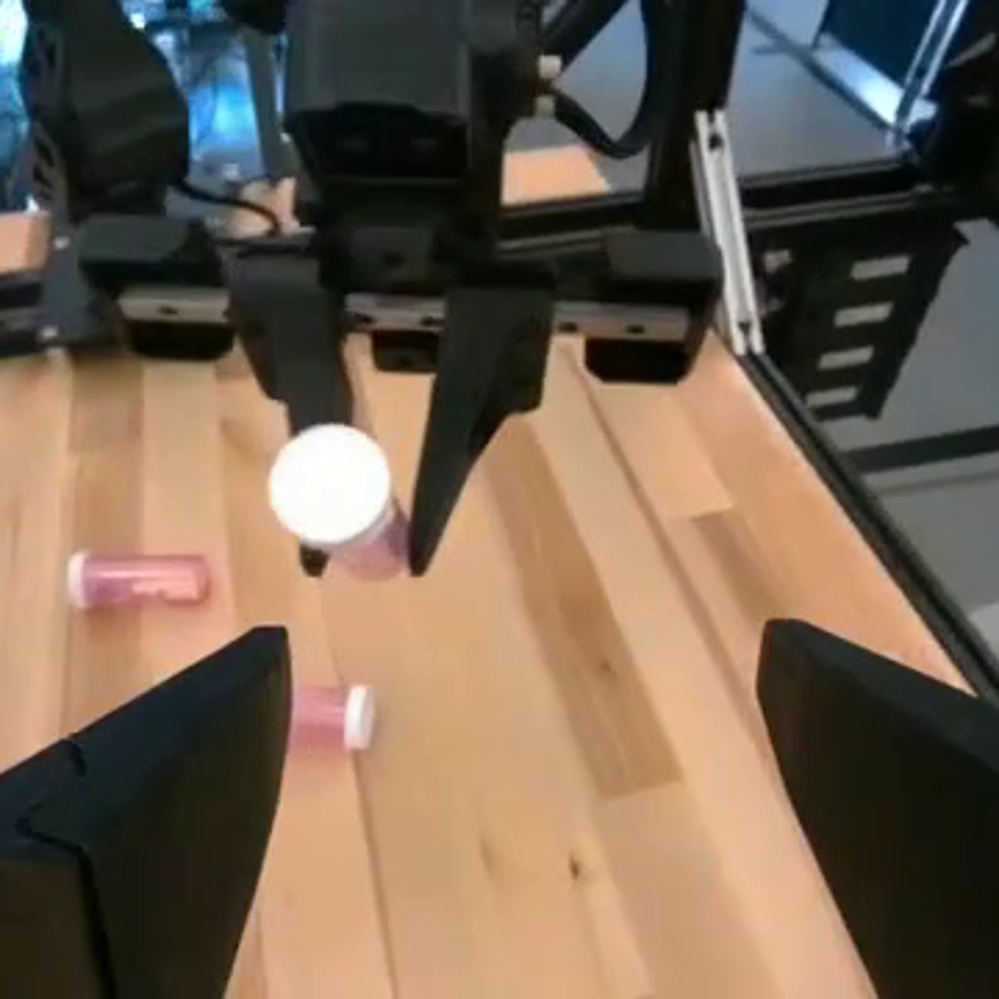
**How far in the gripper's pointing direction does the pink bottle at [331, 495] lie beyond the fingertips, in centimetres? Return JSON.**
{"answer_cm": 7.8}

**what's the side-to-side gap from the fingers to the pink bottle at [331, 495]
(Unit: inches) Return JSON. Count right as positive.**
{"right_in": -1.3}

